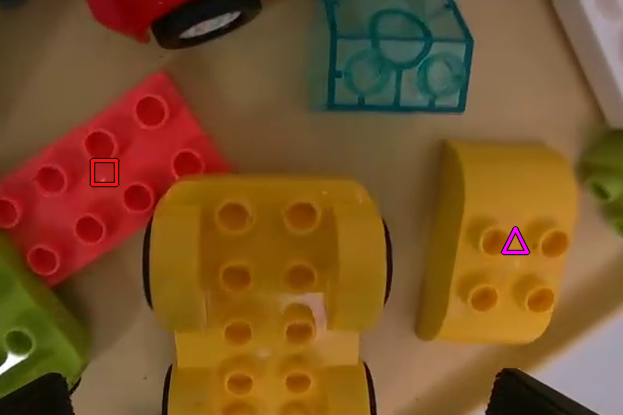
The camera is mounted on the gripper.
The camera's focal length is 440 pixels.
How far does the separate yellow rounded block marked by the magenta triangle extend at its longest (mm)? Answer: I make the separate yellow rounded block marked by the magenta triangle about 59mm.
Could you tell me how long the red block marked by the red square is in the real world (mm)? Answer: That's around 60mm.
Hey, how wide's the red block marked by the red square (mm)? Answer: Maybe 31mm.
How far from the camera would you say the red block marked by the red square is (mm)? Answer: Looks like 118mm.
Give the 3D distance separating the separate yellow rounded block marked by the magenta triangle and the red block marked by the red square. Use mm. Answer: It's about 113mm.
